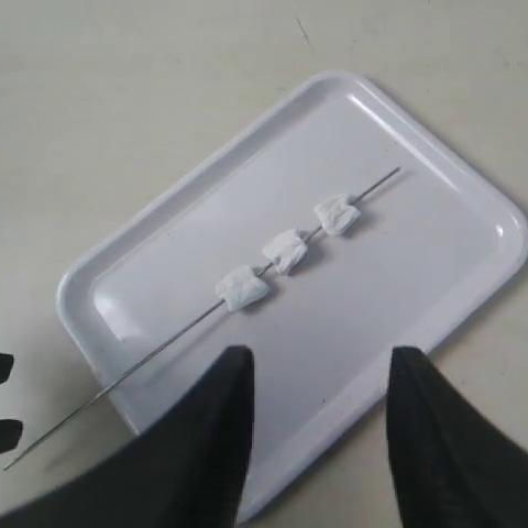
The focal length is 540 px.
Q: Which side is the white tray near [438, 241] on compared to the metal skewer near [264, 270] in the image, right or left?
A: Right
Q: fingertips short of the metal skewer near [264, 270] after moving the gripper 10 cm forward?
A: Yes
